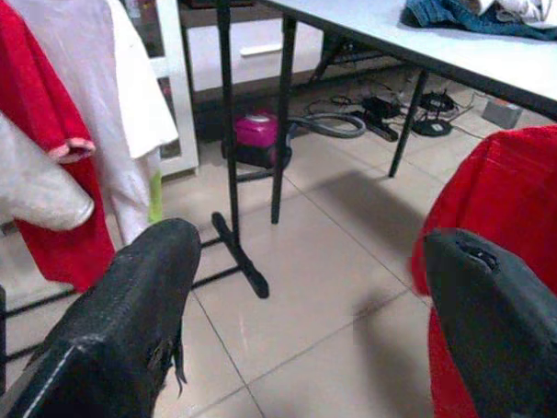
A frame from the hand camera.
[INFO] point 114,179 depth: 0.713 m
[INFO] point 98,242 depth: 0.728 m
[INFO] point 142,309 depth: 0.066 m
[INFO] point 523,29 depth: 0.642 m
